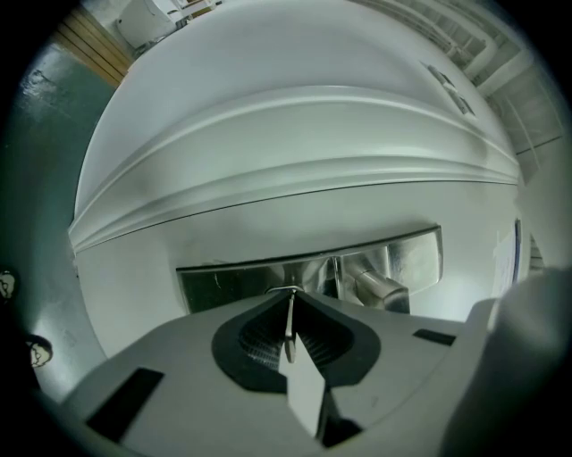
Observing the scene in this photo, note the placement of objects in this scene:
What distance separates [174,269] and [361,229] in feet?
0.69

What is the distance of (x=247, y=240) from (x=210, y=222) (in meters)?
0.04

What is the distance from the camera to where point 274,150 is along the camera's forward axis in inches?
4.64

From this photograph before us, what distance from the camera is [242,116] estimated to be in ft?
0.36

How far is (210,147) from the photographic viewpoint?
0.12 metres

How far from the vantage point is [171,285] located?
129mm

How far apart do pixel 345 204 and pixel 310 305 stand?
95 mm

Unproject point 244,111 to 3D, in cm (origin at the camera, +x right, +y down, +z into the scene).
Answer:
(-4.5, -11.8, 10.8)

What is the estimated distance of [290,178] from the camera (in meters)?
0.12

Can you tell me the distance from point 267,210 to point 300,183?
0.134 feet

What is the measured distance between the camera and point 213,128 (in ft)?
0.37

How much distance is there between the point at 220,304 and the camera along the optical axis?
117mm

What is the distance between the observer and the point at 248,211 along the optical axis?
12.7 centimetres

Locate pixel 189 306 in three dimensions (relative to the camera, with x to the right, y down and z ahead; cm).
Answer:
(-11.1, 9.0, 11.9)

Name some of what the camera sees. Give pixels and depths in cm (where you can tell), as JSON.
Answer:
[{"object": "plate", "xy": [233, 278], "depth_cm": 11.7}, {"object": "thin metal key", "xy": [289, 320]}]
